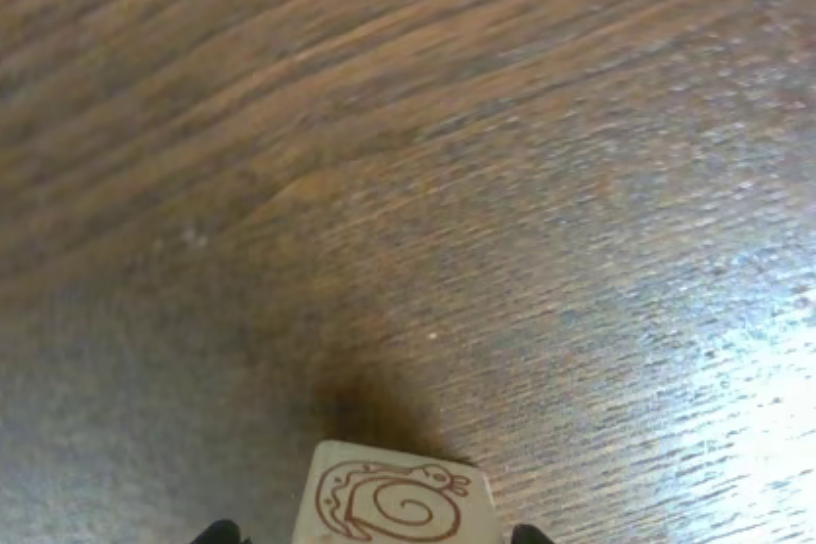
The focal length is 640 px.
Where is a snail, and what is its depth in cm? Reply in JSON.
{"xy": [384, 499], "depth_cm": 9.7}
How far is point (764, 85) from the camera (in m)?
0.10
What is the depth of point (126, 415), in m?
0.11
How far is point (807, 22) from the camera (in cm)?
9.3
